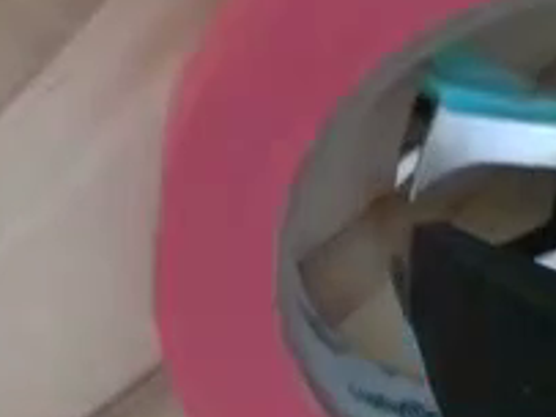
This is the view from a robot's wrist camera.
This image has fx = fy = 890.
[request] The spot at [116, 341] or the spot at [319, 69]: which one is farther away from the camera?
[reply] spot at [116, 341]
[request] Estimate the distance between the camera and the red-pink tape roll @ [535, 174]. (Unit: centimeters) Leave out the unit.
[reply] 14.4
[request] Of the spot at [524, 157] and the spot at [39, 336], which is a longer way from the camera?
[reply] spot at [39, 336]
[request] Could you estimate how far the spot at [162, 231] is from the camera (centimeters)? Leave out the unit.
[reply] 12.5
[request] What is the depth value of the spot at [127, 319] (centimeters)? Leave out the unit.
[reply] 15.9
[request] How far does the spot at [39, 336] sit from the red-pink tape roll @ [535, 174] (centimeters)? Leave out the unit.
[reply] 8.7
[request] Is the spot at [403, 382] nearer than 30 cm to the camera or not? Yes or no?
[reply] yes
